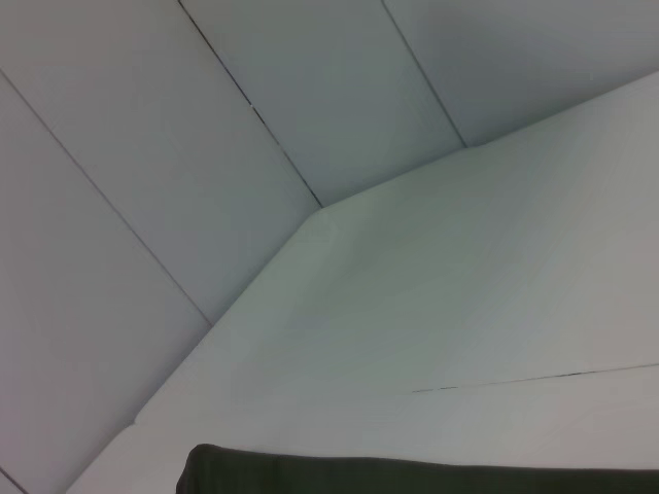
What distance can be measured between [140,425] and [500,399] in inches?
24.17

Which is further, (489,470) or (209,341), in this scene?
(209,341)

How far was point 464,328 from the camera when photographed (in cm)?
60.6

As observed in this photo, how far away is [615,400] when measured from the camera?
42.0 centimetres

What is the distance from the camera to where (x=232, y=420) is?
75.0 centimetres

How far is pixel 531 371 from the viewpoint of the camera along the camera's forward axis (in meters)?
0.496

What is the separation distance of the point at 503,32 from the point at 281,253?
0.568 m

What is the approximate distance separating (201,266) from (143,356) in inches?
7.59

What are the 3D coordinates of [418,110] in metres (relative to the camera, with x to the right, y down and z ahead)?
(0.144, -0.240, 1.081)

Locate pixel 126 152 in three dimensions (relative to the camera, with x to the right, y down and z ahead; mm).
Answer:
(-355, -164, 1065)

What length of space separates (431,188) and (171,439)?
54.1 cm

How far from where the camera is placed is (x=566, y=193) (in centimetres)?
71.3

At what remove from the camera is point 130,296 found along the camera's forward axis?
40.42 inches

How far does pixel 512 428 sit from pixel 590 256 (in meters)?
0.205

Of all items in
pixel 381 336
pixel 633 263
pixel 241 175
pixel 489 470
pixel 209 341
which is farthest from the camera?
pixel 241 175

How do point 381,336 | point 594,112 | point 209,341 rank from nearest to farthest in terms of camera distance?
point 381,336, point 594,112, point 209,341

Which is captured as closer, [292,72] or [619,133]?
[619,133]

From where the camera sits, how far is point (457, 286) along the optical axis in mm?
685

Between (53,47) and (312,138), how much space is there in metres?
0.477

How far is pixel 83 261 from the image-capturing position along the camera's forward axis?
0.983 m

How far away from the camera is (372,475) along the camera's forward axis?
50.2 centimetres

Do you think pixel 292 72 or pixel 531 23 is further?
pixel 292 72

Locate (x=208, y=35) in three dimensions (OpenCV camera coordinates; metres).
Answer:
(-0.245, -0.413, 1.212)
